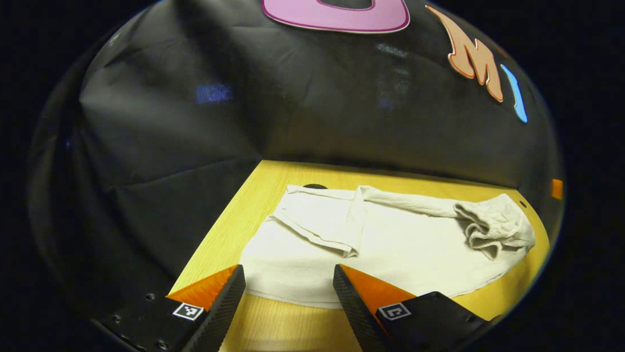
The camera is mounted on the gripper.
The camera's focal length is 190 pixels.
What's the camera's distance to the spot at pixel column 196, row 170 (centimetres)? Roughly 34.1 centimetres.
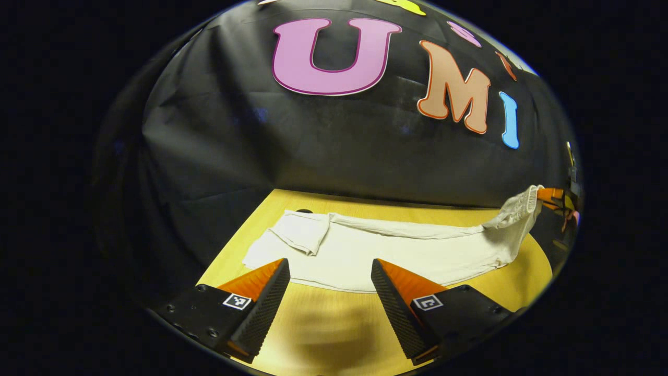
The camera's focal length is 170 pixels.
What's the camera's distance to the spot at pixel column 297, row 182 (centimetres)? Roughly 50.9 centimetres.
